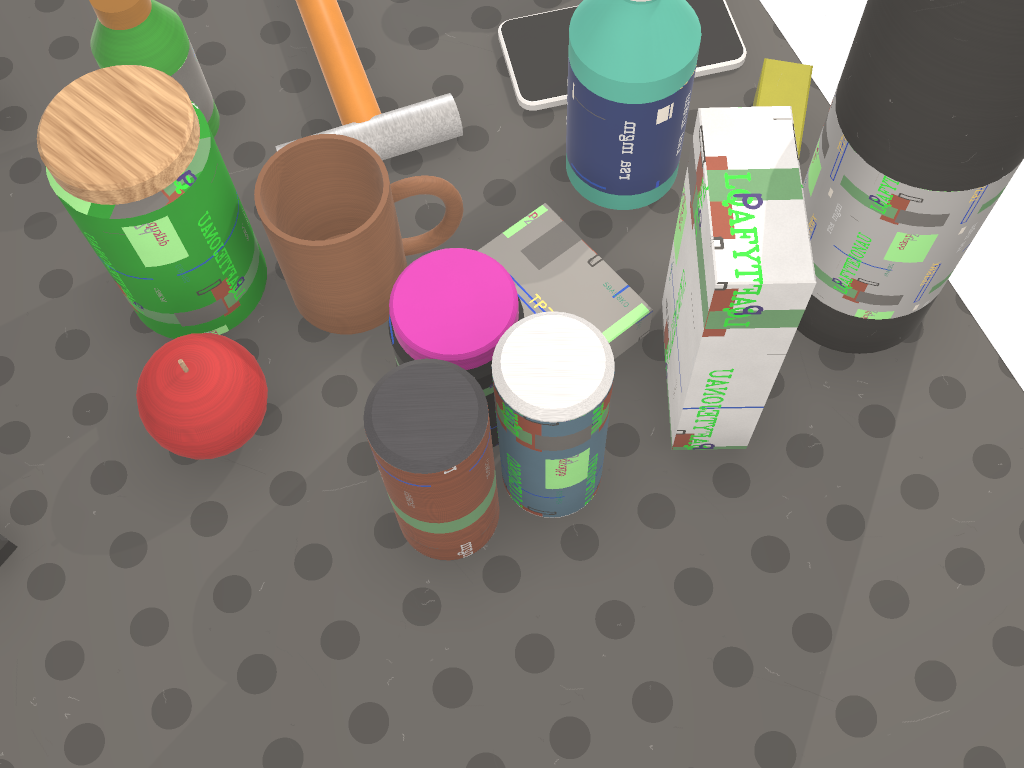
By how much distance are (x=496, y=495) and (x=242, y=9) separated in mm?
399

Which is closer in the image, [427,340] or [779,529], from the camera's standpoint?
[427,340]

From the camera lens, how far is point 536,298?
0.62 metres

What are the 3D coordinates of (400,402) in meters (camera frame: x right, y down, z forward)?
(-0.047, 0.008, 0.478)

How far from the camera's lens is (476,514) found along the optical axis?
53.6 cm

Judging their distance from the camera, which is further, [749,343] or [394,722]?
[394,722]

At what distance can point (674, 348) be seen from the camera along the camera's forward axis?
1.928 ft

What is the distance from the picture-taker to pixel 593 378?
0.48 metres

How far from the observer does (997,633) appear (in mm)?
562

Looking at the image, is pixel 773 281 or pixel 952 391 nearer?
pixel 773 281

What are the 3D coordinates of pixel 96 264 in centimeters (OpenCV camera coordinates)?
(-24.6, -7.1, 66.9)

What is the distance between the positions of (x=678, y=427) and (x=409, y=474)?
0.553 ft

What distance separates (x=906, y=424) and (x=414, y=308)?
27.9cm

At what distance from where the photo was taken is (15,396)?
0.63 metres

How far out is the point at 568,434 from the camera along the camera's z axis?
1.611 feet

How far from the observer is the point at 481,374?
0.53 metres

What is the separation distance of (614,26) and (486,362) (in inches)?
7.24
